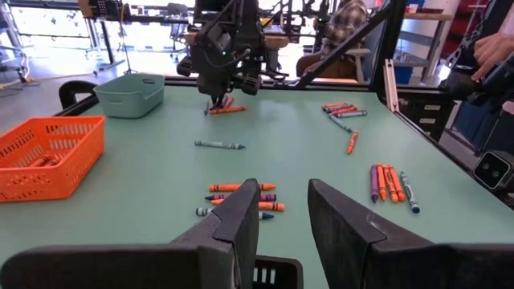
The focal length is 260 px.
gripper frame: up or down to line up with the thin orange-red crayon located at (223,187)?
down
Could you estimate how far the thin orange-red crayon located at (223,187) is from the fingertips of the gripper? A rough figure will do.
27cm
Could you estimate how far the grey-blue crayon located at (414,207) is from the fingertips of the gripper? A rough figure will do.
32cm
